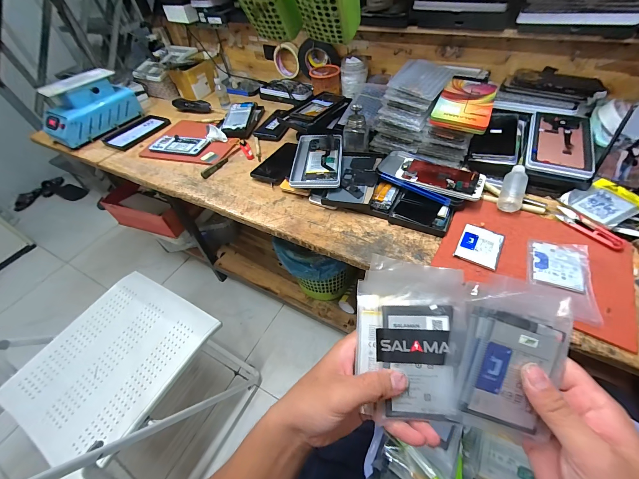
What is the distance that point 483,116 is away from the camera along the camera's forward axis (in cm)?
50.8

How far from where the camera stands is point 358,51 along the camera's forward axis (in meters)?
0.739

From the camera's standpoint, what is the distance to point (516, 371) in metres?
0.227

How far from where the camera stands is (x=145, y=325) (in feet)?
2.431

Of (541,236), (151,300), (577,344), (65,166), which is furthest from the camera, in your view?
(65,166)

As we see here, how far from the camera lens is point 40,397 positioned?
0.642m

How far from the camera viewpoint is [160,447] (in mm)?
879

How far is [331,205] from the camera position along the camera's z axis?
1.800 feet

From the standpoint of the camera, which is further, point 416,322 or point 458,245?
point 458,245

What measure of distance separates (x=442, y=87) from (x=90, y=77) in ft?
2.845

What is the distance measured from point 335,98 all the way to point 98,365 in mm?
889

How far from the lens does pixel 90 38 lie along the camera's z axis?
1232mm

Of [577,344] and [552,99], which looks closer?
[577,344]

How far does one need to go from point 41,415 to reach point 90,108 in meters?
0.727

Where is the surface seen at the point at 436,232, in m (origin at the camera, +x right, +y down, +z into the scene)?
(0.205, -0.013, 0.484)

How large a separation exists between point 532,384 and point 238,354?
1.032 m

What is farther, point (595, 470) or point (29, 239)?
point (29, 239)

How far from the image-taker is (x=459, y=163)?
570 millimetres

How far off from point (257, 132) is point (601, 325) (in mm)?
763

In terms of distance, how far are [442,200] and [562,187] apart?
8.54 inches

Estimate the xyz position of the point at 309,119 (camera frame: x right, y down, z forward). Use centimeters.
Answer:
(-2.3, -29.2, 68.0)

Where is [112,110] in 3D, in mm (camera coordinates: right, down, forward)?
(-573, -360, 788)

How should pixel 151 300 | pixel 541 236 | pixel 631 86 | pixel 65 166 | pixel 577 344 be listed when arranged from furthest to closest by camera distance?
1. pixel 65 166
2. pixel 151 300
3. pixel 631 86
4. pixel 541 236
5. pixel 577 344
